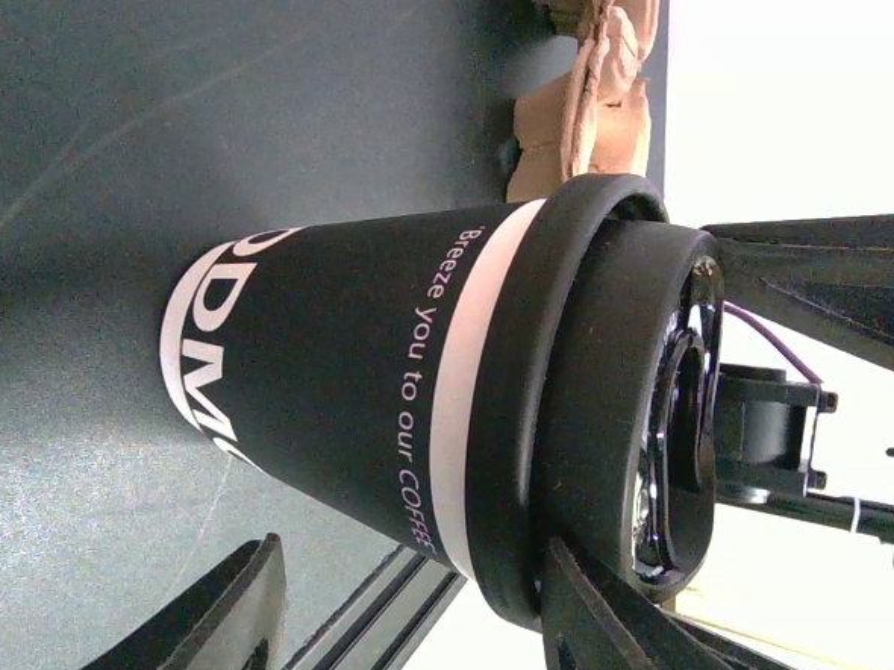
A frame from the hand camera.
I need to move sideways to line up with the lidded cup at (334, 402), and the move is 0.015 metres left.
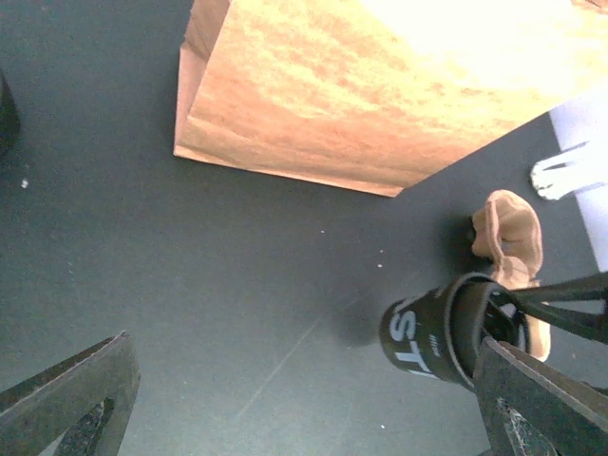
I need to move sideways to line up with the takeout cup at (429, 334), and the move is 0.090 metres right.
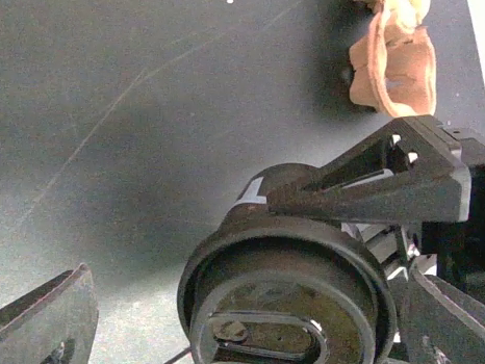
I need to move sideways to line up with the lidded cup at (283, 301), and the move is 0.012 metres right.
